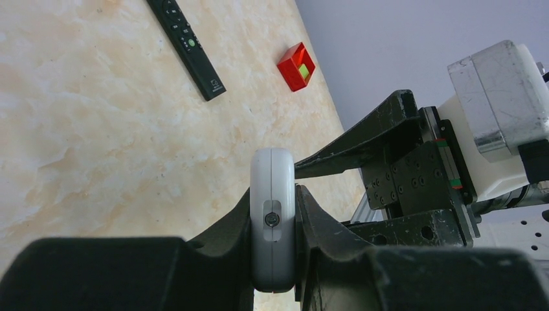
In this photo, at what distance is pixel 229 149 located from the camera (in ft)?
1.23

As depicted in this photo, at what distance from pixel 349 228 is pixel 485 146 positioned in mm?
103

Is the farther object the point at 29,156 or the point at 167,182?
the point at 167,182

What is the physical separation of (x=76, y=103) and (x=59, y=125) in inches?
0.94

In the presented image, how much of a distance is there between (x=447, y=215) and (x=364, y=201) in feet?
2.02

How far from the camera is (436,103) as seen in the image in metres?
0.69

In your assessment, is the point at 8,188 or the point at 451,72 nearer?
the point at 451,72

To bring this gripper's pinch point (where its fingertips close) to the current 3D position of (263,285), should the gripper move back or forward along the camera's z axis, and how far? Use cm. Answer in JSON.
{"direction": "back", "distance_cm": 5.2}

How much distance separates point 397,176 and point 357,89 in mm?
619

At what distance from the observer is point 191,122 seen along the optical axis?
33.3 cm

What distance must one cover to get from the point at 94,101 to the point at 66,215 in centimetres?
10.1

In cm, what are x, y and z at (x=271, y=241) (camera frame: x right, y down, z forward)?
(-0.3, 3.0, 9.9)

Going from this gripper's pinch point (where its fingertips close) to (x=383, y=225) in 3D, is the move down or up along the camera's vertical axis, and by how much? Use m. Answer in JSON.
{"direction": "down", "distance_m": 0.024}

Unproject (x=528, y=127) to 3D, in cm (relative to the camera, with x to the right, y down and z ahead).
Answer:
(9.0, -1.0, 10.0)

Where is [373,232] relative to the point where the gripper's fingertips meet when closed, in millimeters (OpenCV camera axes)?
(60, 29, 28)

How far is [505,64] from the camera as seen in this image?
0.349 ft

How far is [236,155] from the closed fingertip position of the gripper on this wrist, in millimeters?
240

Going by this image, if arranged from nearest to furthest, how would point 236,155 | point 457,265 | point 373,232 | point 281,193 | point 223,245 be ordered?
point 457,265 → point 223,245 → point 281,193 → point 373,232 → point 236,155

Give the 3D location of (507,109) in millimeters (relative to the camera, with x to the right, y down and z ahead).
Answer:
(86, -17, 104)

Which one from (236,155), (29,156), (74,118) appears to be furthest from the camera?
(236,155)

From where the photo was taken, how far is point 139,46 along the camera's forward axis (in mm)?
300

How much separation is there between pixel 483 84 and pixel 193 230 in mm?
275

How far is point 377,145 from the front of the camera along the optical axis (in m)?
0.20

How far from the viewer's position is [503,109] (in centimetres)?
10.5

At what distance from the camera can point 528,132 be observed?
10.0 cm

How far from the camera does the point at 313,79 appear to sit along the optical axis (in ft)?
2.25

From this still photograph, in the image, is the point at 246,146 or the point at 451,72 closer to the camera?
the point at 451,72
